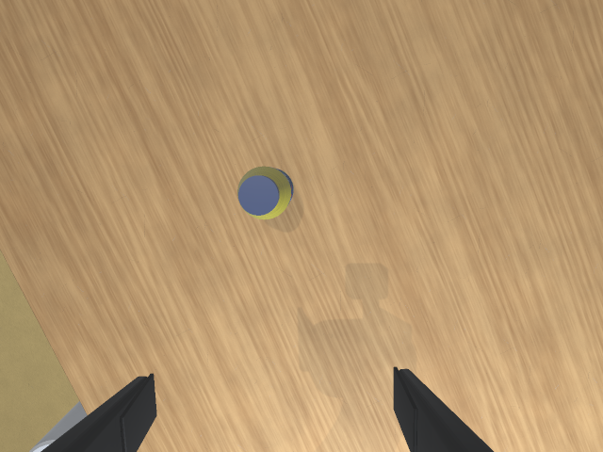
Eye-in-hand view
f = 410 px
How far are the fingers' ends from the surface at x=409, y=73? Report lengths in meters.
The gap from the gripper tips to the surface at x=409, y=73 is around 0.397 meters.
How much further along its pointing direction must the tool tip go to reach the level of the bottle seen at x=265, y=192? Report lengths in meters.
In the pointing direction, the distance still to close between the jaws and the bottle seen at x=265, y=192 is 0.202 meters.
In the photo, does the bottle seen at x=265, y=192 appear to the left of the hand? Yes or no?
Yes.
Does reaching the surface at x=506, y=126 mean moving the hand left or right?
For alignment with the surface at x=506, y=126, the direction of travel is right.
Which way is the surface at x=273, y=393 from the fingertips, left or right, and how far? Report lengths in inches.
Centering the tool tip on the surface at x=273, y=393 calls for a sideways translation of 0.8 inches to the left.
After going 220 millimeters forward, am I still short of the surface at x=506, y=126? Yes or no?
Yes.
